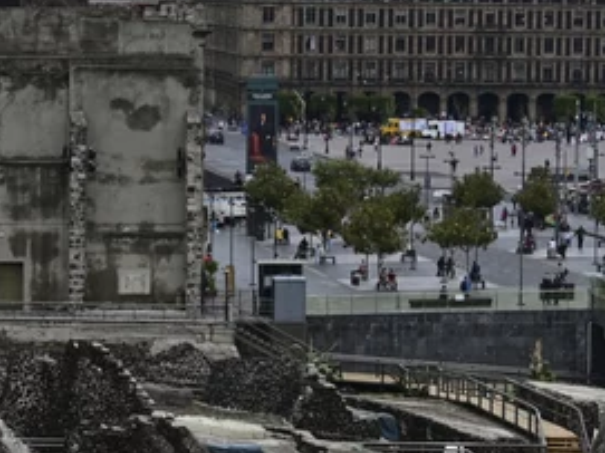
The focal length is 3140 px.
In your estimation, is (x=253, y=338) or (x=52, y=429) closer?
(x=52, y=429)

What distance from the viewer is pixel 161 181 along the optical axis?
72193mm

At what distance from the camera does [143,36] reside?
238 feet

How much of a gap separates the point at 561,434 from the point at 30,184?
14992mm

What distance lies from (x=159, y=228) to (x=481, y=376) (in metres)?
8.32

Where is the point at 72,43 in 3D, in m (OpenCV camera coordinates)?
(-5.34, -4.25, 72.84)

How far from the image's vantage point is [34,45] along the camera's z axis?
239 ft

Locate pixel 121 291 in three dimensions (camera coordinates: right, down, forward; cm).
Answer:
(-413, 148, 7186)

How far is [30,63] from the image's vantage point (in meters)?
71.8

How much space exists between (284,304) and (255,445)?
24.2 m

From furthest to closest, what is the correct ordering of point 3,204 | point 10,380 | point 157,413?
point 3,204
point 10,380
point 157,413

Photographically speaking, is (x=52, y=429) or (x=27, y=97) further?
(x=27, y=97)

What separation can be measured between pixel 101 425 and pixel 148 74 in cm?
2803

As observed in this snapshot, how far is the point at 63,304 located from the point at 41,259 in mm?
1367

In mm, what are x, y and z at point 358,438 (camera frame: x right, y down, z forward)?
(1070, 4066, 60277)

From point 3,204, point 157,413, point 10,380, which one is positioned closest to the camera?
point 157,413

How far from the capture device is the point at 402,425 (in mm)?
63398

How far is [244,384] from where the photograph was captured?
63055mm

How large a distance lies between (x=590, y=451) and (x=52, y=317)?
16871 millimetres

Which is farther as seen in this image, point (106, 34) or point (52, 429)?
point (106, 34)

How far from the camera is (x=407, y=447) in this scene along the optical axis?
58993 mm

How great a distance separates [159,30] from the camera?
7258 cm

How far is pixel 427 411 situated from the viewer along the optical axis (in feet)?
219
